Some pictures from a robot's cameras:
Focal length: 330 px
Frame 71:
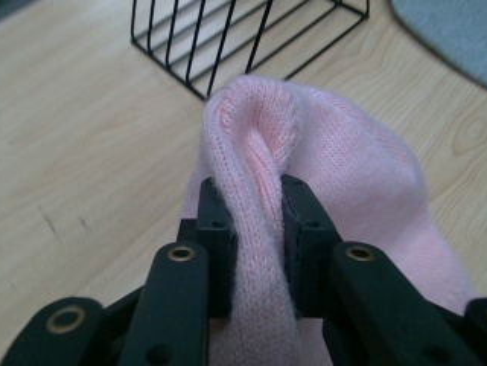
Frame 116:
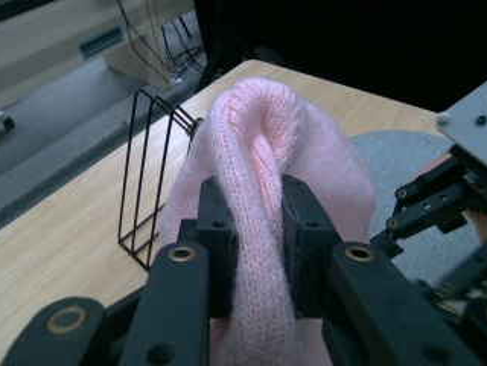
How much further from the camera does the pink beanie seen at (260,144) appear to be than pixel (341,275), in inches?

Roughly 1.4 inches farther from the camera.

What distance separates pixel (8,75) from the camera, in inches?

45.3 inches from the camera.

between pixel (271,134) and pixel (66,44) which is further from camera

Pixel (66,44), it's more distant.

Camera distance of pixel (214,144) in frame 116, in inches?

About 3.8 inches from the camera.

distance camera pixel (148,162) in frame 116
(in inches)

About 20.4 inches.

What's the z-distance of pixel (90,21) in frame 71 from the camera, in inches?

I'd say 14.3 inches.

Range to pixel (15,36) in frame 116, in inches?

Depth: 43.9 inches.

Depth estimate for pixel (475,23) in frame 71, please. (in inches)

Close to 13.0 inches.

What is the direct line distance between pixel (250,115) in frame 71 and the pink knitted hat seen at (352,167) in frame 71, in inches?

About 2.1 inches.

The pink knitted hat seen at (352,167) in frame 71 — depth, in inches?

5.4 inches from the camera.

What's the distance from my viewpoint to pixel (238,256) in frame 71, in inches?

Its depth is about 3.3 inches.

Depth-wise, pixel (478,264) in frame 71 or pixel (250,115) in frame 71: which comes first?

Looks like pixel (250,115) in frame 71.

